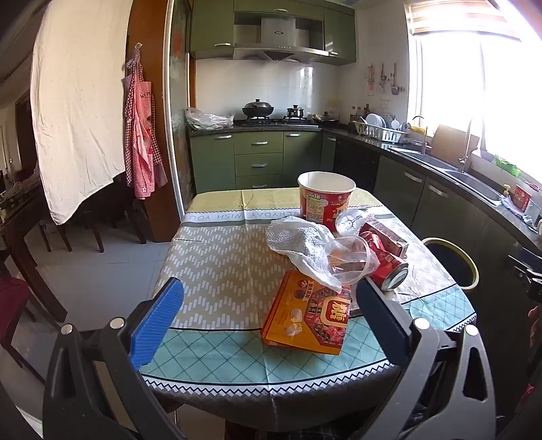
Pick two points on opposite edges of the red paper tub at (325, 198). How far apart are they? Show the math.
True size ≈ 11.1 cm
Edge pixels: (299, 187), (346, 208)
Size in pixels = √((346 - 299)² + (208 - 187)²) = 51 px
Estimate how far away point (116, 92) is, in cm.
81.1
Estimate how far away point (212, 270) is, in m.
0.364
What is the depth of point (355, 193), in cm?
66.5
